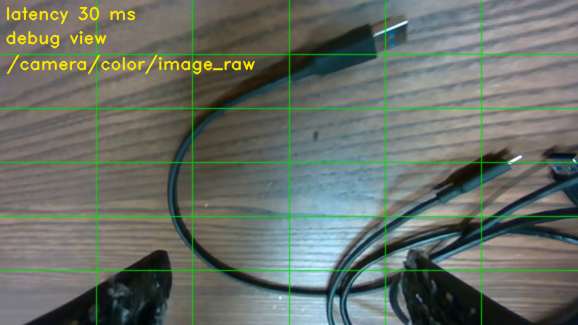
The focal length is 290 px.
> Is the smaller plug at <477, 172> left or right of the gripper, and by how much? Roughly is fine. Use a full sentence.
The left-right offset of the smaller plug at <477, 172> with respect to the end effector is 95 millimeters right.
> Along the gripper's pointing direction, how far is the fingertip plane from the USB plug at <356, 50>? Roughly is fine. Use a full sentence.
The fingertips would draw level with the USB plug at <356, 50> after a forward move of 56 millimeters.
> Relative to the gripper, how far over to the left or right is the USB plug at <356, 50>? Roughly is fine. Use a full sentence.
The lateral offset of the USB plug at <356, 50> from the gripper fingertips is 28 millimeters right.
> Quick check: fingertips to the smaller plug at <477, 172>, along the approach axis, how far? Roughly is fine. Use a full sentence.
The fingertips would draw level with the smaller plug at <477, 172> after a forward move of 59 millimeters.
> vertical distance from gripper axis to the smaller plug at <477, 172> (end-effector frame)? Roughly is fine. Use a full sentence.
According to the wrist camera, the smaller plug at <477, 172> sits relative to the claw's center line at 4 millimeters up.
